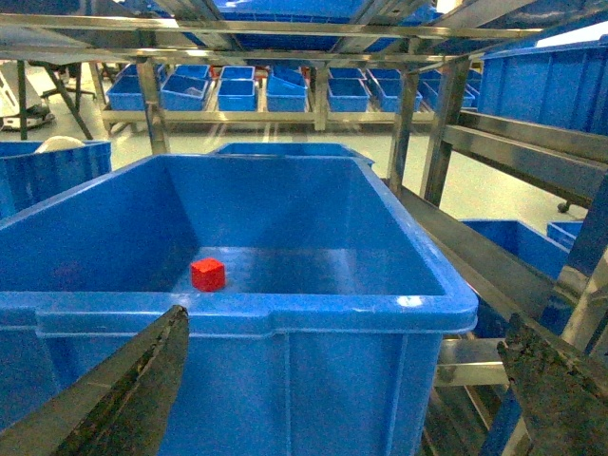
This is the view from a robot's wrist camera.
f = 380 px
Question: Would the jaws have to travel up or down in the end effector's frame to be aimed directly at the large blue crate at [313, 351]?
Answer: down

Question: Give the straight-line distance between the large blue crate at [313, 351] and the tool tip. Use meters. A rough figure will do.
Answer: 0.13

